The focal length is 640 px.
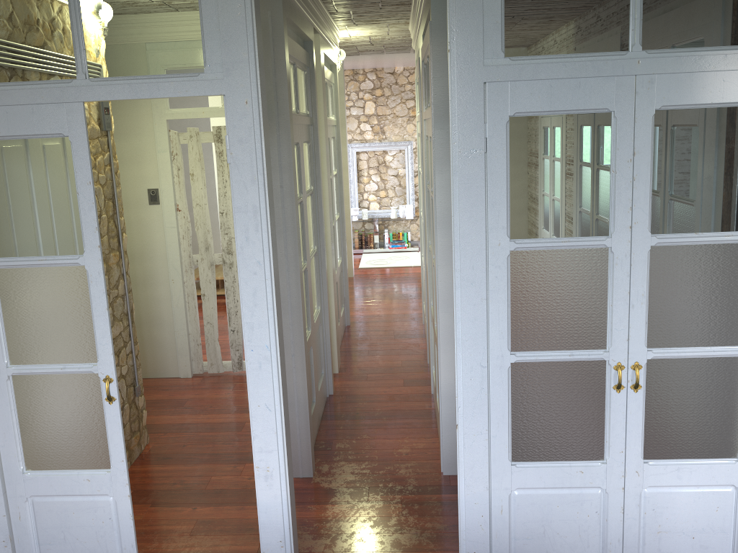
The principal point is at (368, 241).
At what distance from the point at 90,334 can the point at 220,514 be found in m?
1.54

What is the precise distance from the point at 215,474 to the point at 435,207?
2110 millimetres

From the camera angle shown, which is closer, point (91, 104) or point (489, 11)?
point (489, 11)

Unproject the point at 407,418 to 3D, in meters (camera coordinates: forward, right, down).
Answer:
(4.53, 0.27, 1.26)

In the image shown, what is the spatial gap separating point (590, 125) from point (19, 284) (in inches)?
86.9

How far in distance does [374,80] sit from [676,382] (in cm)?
870

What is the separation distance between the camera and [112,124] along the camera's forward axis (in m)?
3.97

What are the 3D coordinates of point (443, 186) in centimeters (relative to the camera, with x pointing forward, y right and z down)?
(348, 41, -30)

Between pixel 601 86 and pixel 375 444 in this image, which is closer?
pixel 601 86

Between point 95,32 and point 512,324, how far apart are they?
1.84 m

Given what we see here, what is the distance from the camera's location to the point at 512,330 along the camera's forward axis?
2.39 meters

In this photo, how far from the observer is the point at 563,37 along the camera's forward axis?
7.22 ft

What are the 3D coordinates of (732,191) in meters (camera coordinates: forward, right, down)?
(2.27, 1.29, -0.17)

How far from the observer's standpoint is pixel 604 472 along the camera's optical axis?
2.46 meters

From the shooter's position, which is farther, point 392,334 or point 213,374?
point 392,334

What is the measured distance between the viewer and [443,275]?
11.7 feet

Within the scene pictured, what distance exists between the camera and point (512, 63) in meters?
2.21

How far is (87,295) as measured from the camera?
96.2 inches

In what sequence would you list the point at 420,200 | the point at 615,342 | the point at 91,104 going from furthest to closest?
the point at 420,200, the point at 91,104, the point at 615,342

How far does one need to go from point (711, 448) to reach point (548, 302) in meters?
0.86

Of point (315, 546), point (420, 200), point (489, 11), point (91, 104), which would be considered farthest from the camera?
point (420, 200)

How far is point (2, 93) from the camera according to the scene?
2.30 m

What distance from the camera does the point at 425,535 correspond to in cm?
323
